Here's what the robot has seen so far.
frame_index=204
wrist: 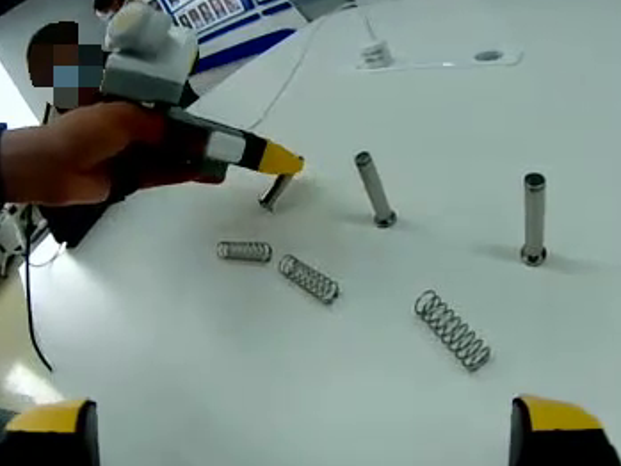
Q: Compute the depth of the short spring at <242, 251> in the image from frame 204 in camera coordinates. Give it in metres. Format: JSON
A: {"answer_m": 0.30}
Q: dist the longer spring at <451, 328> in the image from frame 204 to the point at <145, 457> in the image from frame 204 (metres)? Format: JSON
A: {"answer_m": 0.21}
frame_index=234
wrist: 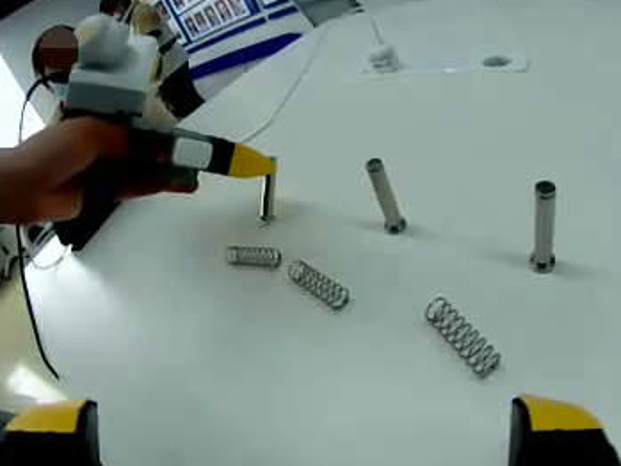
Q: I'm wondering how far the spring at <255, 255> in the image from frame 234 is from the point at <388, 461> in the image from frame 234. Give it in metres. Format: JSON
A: {"answer_m": 0.19}
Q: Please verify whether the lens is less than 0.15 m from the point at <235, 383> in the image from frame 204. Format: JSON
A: {"answer": false}
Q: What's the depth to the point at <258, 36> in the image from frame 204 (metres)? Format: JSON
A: {"answer_m": 2.85}
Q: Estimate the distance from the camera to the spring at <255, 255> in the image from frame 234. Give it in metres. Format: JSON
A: {"answer_m": 0.30}
